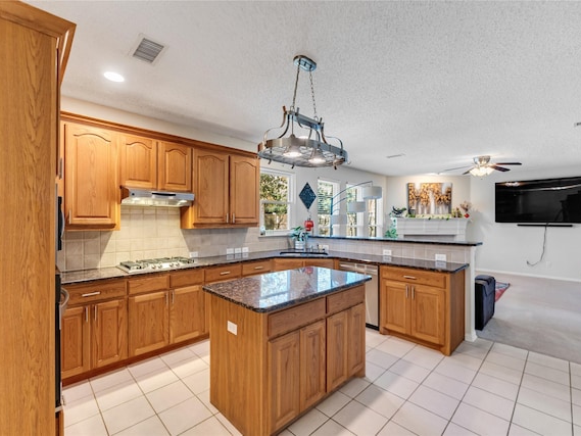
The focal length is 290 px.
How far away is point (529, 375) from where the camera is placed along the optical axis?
265cm

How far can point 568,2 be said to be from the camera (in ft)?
5.19

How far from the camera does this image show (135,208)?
3308 millimetres

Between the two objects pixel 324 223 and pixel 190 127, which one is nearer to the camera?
pixel 190 127

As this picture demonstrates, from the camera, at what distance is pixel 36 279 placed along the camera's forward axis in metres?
1.08

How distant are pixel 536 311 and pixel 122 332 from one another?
5.58 meters

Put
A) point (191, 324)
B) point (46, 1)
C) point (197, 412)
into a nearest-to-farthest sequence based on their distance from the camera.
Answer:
point (46, 1) → point (197, 412) → point (191, 324)

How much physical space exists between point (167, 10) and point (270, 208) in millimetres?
3491

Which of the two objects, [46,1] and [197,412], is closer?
[46,1]

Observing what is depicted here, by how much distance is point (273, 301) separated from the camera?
1.81 meters

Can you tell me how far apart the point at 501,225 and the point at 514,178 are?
1186 mm

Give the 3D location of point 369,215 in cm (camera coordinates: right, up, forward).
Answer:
(203, 5, 748)

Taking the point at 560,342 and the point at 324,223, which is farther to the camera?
the point at 324,223

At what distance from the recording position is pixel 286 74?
2334 mm

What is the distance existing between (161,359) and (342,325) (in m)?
1.90

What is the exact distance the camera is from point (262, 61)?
215 cm

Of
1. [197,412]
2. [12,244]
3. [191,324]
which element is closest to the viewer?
[12,244]

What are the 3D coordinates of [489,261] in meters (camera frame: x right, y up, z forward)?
(5.14, -1.14, 7.52)

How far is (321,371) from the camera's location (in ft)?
7.07

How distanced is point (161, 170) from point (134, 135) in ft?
1.45

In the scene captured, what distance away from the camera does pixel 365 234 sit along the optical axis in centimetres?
735

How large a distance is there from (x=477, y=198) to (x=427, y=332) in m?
5.96

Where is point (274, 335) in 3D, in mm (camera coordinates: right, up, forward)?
(-105, -741, 1800)
